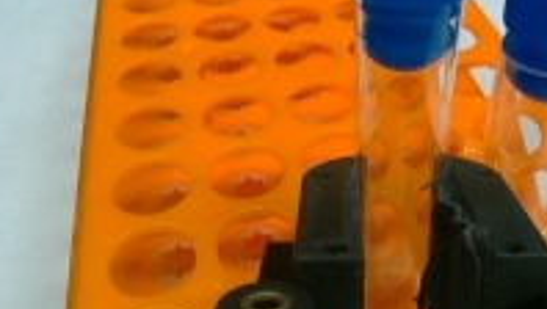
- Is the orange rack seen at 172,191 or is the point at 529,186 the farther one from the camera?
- the orange rack seen at 172,191
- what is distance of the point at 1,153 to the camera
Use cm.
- around 23.8 centimeters
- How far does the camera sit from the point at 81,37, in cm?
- around 29.4 centimeters
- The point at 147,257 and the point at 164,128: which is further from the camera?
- the point at 164,128
